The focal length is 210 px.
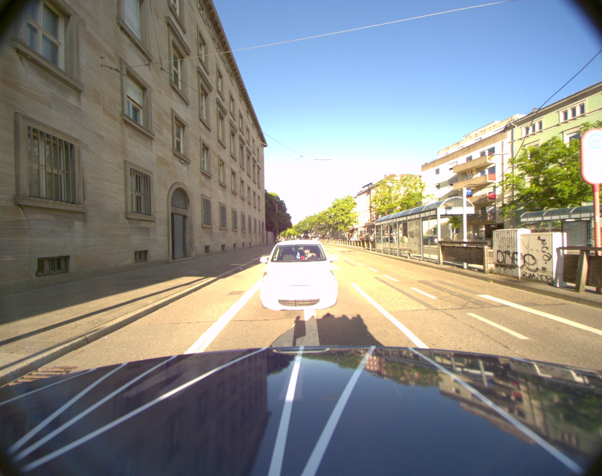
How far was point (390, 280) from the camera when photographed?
7.70 m

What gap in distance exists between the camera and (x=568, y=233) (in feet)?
46.4

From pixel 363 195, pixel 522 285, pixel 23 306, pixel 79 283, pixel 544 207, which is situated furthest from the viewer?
pixel 363 195

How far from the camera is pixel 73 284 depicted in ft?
22.3

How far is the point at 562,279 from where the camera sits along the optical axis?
5.17 m

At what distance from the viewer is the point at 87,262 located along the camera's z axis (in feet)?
23.9

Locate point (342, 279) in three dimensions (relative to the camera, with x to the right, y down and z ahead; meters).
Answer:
(1.57, 1.52, 8.23)

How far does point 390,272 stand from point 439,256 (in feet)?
7.88

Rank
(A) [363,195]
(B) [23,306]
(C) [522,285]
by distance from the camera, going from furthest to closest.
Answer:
(A) [363,195], (C) [522,285], (B) [23,306]

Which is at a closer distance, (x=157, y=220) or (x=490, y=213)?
(x=157, y=220)

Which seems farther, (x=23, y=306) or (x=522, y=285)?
(x=522, y=285)

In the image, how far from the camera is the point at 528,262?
5.79 m

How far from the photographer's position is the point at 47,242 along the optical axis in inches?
242

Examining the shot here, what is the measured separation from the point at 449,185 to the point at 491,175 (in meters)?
7.49

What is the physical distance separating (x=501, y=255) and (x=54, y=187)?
14.1 metres

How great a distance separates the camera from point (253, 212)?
103 ft

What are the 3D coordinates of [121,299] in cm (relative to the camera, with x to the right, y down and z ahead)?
(-482, 159, 564)

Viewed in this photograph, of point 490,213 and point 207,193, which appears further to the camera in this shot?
point 490,213

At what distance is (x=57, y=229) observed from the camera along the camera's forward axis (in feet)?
21.1

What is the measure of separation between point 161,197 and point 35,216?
5454mm

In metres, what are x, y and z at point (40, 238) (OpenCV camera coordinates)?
(-7.44, -0.06, 6.00)

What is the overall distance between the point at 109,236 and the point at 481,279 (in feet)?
43.9

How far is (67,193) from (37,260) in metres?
2.23
